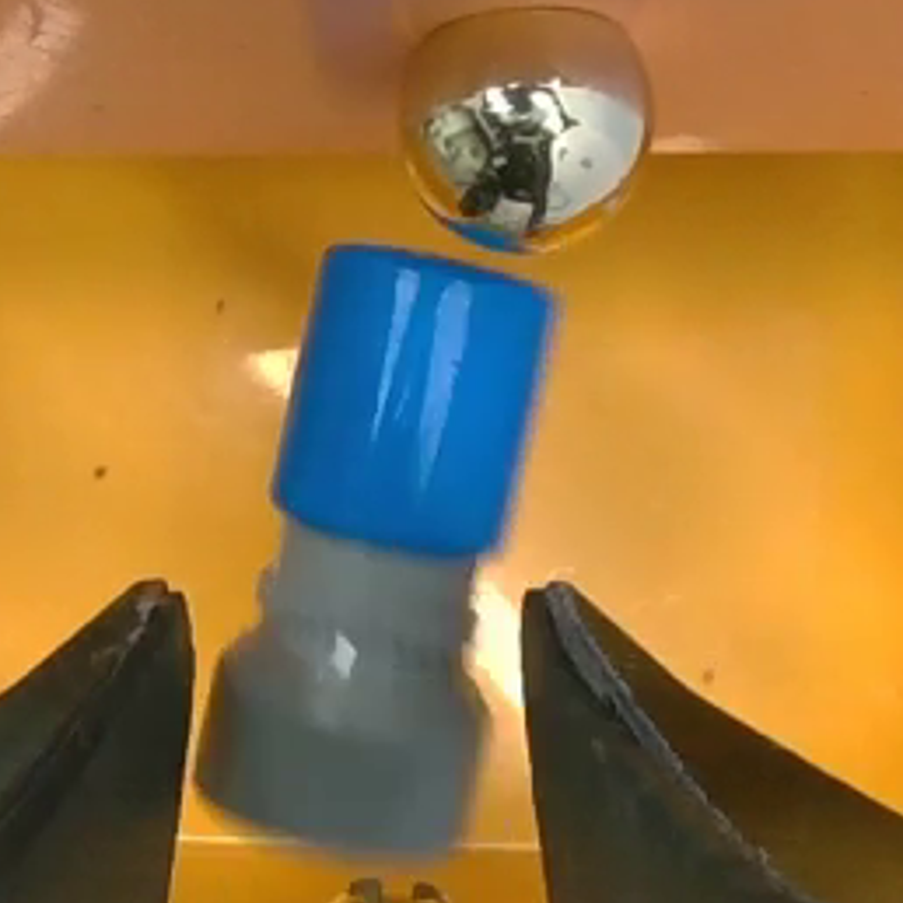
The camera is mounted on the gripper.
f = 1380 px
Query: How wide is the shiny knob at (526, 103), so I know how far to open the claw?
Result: ~2.2cm.
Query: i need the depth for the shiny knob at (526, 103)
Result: ~12.1cm.
